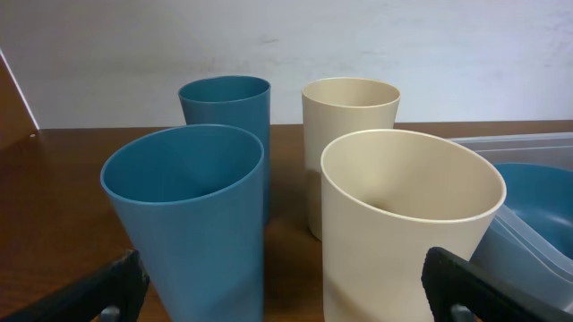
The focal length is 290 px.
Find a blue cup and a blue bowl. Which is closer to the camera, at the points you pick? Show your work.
Blue cup: pixel (182, 178), depth ≈ 20.9 cm
Blue bowl: pixel (540, 183), depth ≈ 32.2 cm
Compare the depths: 20.9 < 32.2
Closer: blue cup
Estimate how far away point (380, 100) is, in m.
0.286
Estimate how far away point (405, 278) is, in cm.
13.1
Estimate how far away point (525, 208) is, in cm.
33.0
